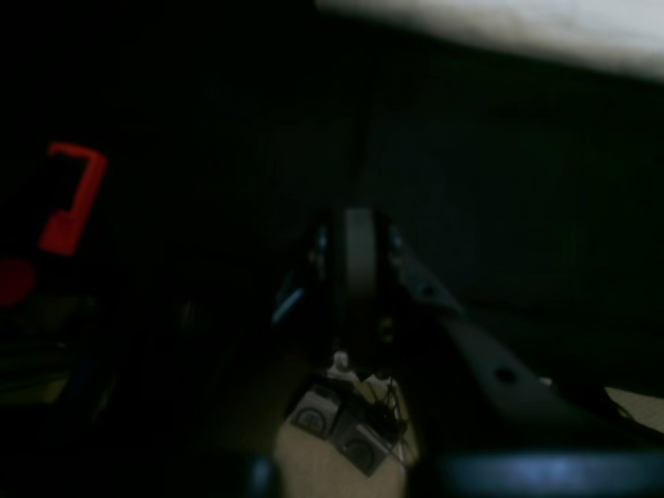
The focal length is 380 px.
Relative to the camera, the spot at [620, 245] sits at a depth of 15.2 cm.
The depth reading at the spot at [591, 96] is 16.3 cm.
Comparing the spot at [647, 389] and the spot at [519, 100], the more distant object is the spot at [519, 100].
